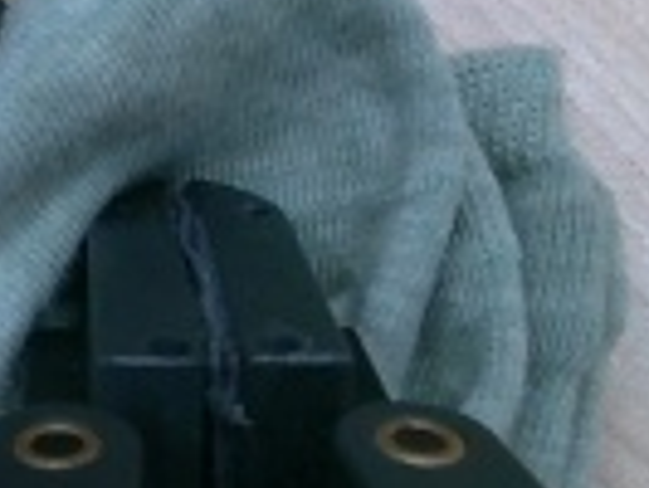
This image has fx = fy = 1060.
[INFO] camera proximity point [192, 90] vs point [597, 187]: point [192, 90]
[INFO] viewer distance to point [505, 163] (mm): 114
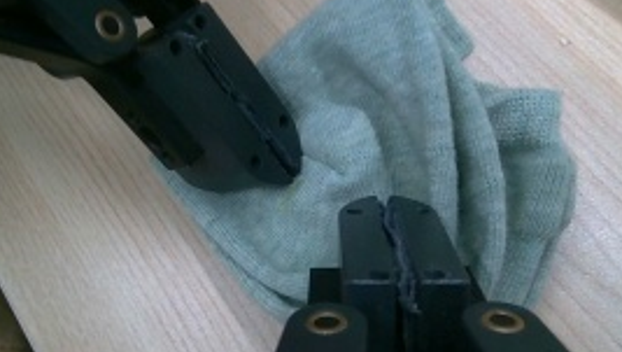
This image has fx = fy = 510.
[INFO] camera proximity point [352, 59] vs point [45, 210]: point [352, 59]
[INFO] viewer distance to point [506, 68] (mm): 137
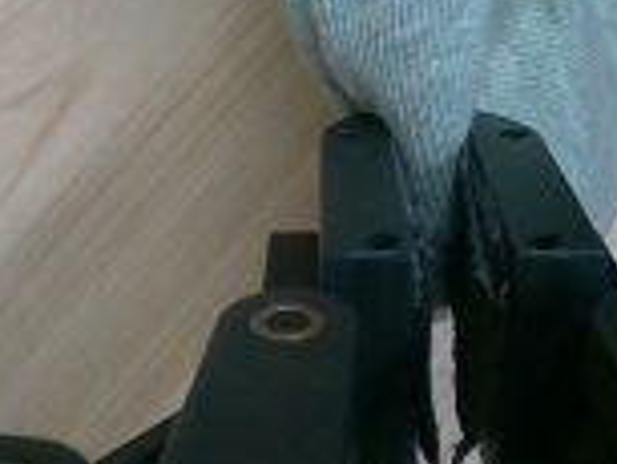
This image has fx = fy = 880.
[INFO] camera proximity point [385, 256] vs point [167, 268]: point [385, 256]
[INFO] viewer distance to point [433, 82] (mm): 107
